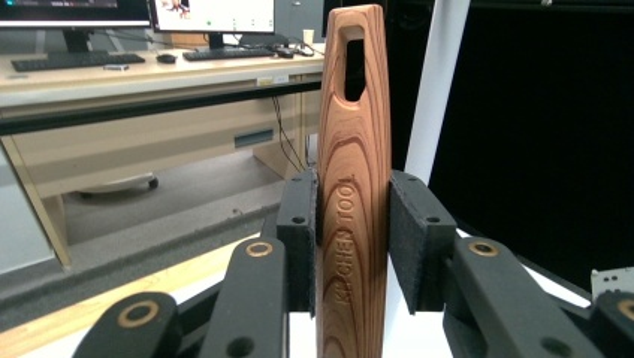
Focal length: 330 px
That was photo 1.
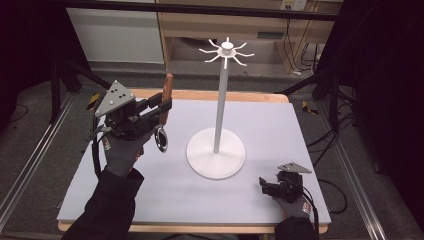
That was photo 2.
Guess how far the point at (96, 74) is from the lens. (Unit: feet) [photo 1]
3.9
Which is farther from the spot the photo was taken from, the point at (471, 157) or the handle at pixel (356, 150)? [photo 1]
point at (471, 157)
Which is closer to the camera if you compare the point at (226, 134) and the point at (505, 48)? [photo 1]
point at (505, 48)
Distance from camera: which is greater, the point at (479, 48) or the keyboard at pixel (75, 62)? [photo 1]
keyboard at pixel (75, 62)
